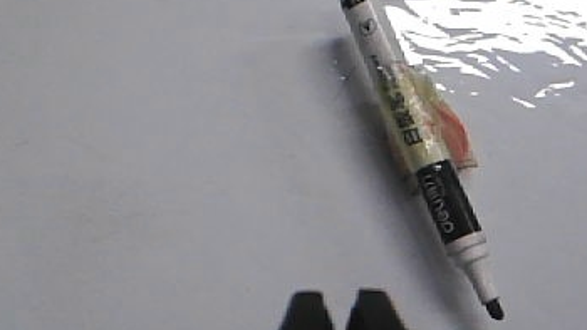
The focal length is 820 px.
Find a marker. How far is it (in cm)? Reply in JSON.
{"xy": [406, 114], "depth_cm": 29.3}
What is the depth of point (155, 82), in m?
0.324
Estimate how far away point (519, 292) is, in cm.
29.8
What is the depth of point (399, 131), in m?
0.294
